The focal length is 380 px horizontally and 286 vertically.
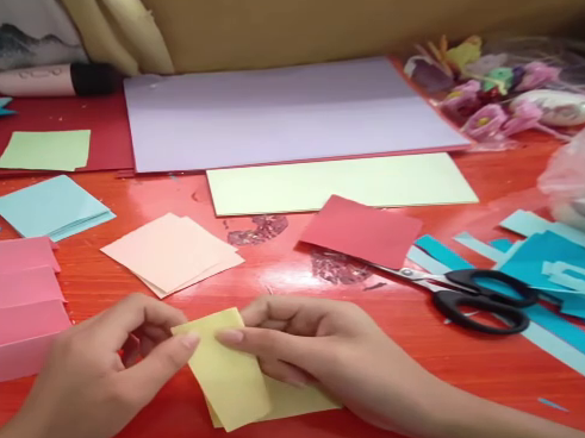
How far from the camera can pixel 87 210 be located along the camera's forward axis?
0.294 m

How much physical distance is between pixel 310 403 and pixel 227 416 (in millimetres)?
61

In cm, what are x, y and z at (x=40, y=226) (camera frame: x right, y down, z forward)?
(-19.1, -0.3, 26.8)

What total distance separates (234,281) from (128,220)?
113mm

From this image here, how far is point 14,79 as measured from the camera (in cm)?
40.8

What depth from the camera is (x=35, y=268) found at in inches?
8.09

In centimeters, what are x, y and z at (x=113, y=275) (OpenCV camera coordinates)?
(-12.0, 4.6, 24.9)

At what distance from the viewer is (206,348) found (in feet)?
0.572

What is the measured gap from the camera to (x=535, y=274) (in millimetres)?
325

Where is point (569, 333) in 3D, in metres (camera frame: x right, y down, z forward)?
(0.166, 0.100, 0.295)

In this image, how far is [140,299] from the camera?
0.525ft

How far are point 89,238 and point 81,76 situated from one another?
283 mm

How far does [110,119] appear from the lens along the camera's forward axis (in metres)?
0.410

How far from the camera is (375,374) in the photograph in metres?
0.169

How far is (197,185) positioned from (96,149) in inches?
4.62

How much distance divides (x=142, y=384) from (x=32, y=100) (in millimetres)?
454

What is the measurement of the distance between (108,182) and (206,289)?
16.8 cm

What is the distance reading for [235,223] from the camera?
321 millimetres
